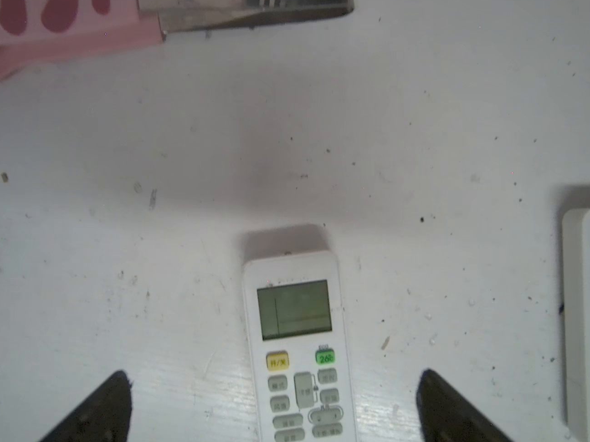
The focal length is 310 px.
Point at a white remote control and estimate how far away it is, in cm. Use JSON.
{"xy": [295, 324], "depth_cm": 16.5}
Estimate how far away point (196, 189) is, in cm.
17.8
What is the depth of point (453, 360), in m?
0.181
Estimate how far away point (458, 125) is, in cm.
18.0
